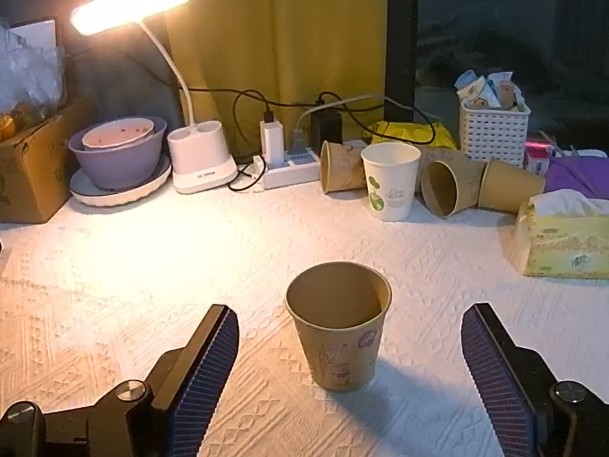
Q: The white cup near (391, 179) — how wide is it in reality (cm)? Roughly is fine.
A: Approximately 6 centimeters
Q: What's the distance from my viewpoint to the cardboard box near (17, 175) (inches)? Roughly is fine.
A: Approximately 17 inches
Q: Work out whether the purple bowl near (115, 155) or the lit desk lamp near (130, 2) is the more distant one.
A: The purple bowl
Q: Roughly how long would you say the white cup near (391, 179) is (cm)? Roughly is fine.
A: Approximately 10 centimeters
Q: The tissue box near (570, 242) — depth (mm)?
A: Approximately 373 millimeters
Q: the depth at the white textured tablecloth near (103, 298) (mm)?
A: Approximately 369 millimeters
